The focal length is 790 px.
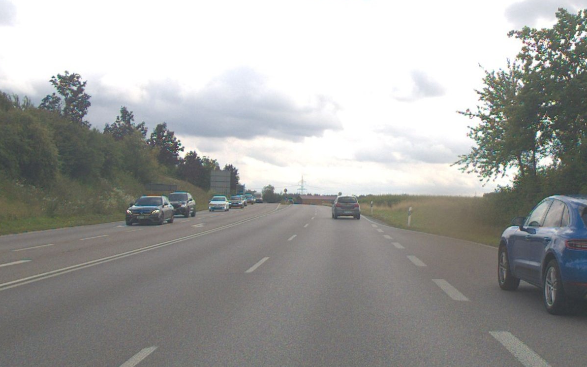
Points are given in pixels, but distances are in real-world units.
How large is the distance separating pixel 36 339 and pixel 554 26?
31.5m

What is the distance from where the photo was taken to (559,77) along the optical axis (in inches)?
1400

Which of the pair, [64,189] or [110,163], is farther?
[110,163]

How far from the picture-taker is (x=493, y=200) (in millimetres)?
40072

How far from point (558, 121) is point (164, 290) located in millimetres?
28248

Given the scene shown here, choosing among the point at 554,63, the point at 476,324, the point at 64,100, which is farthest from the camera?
the point at 64,100

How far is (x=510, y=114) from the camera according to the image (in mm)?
38188

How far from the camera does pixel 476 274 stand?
15.9 m

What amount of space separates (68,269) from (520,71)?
30.1 metres

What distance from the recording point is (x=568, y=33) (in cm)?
3465

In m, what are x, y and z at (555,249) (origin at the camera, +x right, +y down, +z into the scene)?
(3.66, 0.88, 10.88)

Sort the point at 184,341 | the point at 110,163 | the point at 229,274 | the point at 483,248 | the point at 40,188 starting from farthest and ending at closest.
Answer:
the point at 110,163, the point at 40,188, the point at 483,248, the point at 229,274, the point at 184,341

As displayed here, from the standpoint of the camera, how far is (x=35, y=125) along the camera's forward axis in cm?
4907

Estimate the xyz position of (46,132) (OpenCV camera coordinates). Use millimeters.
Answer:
(-14839, -2904, 49579)

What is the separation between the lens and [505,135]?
1504 inches

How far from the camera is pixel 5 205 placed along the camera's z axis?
42.1m

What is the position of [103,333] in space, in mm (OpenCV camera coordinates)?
(-2092, 1579, 8973)

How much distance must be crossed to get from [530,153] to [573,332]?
3065 centimetres

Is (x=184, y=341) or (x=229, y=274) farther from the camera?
(x=229, y=274)

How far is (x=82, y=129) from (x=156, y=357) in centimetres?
5559

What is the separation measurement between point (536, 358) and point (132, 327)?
4.59 metres

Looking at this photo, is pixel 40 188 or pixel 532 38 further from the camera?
pixel 40 188

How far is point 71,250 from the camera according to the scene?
22.8 metres
